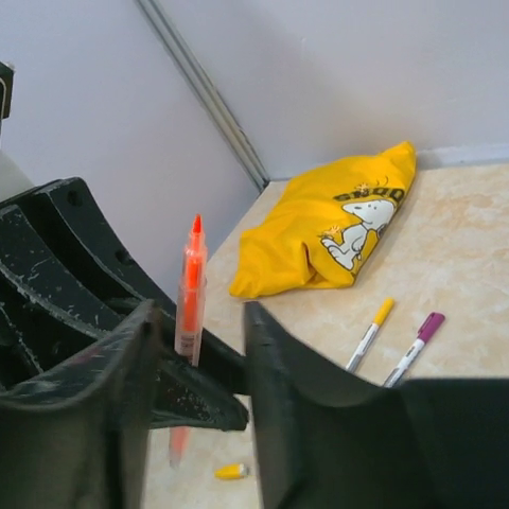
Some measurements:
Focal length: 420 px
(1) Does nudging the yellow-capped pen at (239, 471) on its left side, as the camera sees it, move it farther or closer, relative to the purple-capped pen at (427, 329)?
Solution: closer
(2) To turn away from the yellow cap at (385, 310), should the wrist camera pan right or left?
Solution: left
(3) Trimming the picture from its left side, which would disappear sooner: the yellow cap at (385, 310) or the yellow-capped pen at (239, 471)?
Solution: the yellow-capped pen
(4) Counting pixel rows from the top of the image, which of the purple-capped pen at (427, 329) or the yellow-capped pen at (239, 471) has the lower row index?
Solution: the purple-capped pen
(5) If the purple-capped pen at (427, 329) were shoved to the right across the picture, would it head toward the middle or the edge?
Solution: the edge
